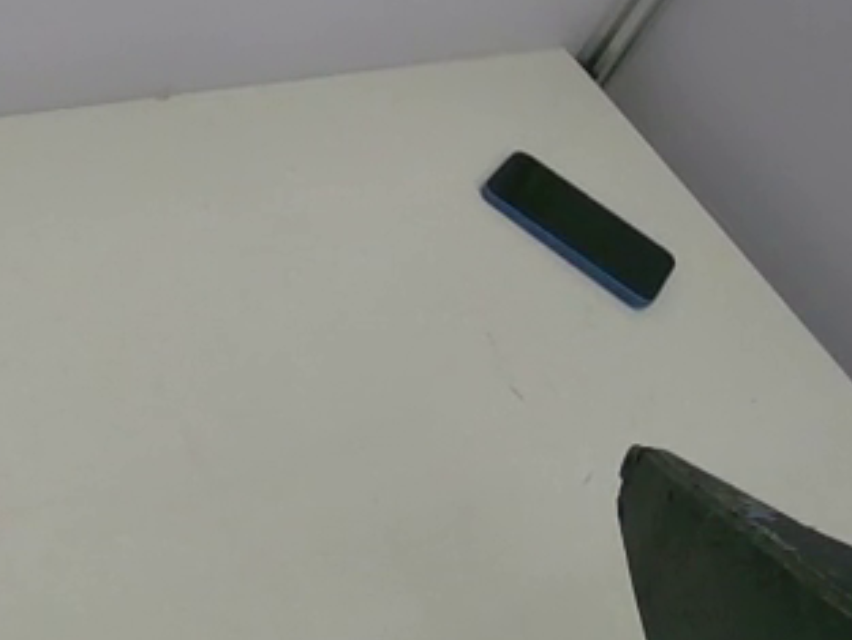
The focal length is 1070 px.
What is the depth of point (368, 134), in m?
0.77
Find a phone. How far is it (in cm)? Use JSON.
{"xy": [526, 189], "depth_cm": 78.3}
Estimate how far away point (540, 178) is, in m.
0.79
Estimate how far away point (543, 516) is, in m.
0.62
